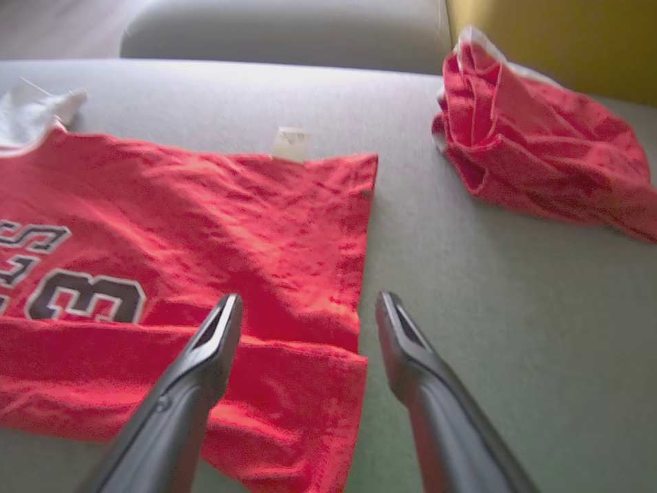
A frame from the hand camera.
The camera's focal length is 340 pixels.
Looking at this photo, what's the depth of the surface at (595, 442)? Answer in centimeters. I'd estimate 17 centimeters.
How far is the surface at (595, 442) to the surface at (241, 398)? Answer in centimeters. It's about 18 centimeters.
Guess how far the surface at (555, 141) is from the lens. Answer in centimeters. I'd say 23 centimeters.
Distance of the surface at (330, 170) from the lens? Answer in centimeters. Depth: 26 centimeters.
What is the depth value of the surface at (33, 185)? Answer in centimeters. I'd estimate 26 centimeters.
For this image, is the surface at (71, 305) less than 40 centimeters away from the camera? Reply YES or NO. YES
